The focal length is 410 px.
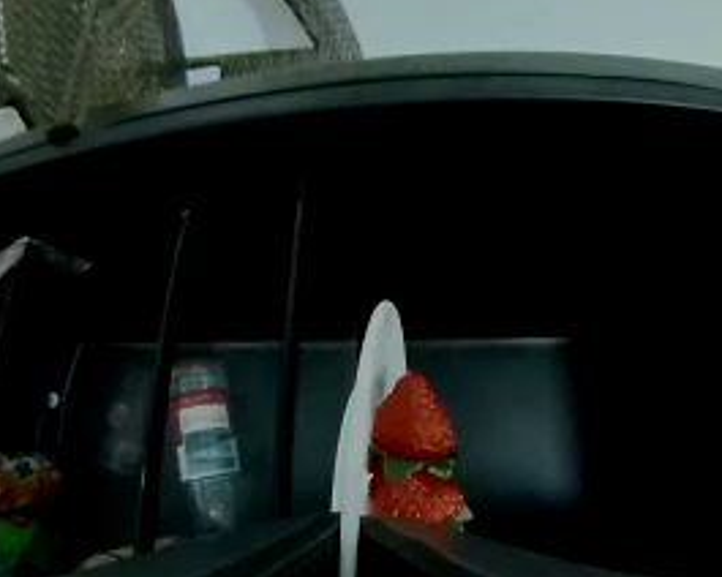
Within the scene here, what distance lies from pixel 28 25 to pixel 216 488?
492 mm

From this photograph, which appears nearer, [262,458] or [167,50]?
[262,458]

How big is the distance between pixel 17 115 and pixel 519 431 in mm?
591

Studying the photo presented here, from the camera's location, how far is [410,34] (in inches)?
28.38

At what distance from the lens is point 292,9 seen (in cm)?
64.5

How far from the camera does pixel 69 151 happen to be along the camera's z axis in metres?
0.188

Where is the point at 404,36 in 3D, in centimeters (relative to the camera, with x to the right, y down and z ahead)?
(8.6, -48.4, 72.6)

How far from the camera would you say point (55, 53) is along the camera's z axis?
33.1cm

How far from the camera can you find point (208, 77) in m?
0.658

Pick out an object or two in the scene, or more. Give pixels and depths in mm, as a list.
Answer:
- bottle (200,439): 371 mm

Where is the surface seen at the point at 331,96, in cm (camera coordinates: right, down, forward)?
(-1.3, -8.5, 17.3)

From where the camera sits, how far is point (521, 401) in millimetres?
396

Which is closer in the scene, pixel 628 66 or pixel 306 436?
pixel 628 66

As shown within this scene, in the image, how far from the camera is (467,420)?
1.296ft

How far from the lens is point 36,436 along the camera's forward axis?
0.417m

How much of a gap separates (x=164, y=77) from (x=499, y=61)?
1.953 ft

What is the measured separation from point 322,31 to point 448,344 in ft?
1.940

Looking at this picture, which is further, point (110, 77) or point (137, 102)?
point (110, 77)
